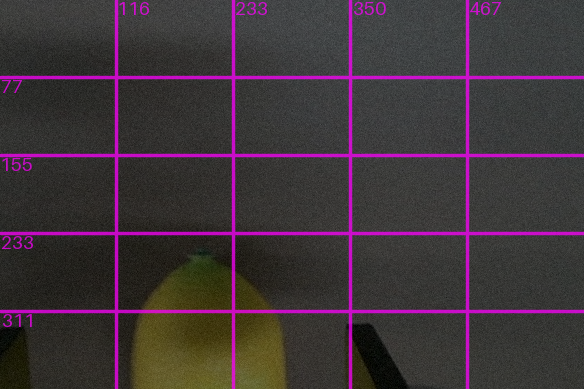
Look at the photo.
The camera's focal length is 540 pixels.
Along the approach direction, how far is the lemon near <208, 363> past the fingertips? 18 mm
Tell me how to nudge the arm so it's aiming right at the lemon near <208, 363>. 6 mm to the right and 20 mm down
